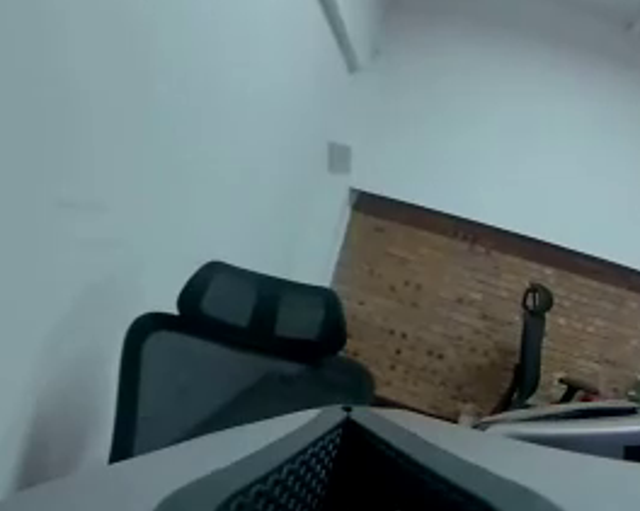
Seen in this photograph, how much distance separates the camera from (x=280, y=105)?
1.433m

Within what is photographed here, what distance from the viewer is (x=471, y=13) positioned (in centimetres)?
199.2

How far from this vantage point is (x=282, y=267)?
2000 mm

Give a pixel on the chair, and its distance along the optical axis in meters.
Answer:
(238,354), 0.732 meters

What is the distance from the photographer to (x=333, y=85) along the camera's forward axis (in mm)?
1884

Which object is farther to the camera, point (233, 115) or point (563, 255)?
point (563, 255)

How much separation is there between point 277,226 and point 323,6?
1067mm

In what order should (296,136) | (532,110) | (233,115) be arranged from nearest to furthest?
(233,115) < (296,136) < (532,110)

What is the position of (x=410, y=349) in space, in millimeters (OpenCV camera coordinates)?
(593, 631, 2348)

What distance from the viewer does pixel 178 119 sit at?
95.0 centimetres

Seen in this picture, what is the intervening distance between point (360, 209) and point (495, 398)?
5.168 feet

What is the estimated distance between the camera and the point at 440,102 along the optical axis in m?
2.070

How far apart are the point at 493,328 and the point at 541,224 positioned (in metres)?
0.740

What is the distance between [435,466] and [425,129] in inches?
89.33

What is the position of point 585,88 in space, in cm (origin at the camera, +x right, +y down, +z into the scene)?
(168.4, -104.9, 185.8)

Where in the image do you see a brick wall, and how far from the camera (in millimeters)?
(495, 303), 2224 millimeters

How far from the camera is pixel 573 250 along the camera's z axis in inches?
79.18

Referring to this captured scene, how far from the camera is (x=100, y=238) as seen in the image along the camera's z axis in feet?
2.738

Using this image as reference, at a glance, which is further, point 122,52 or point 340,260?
point 340,260
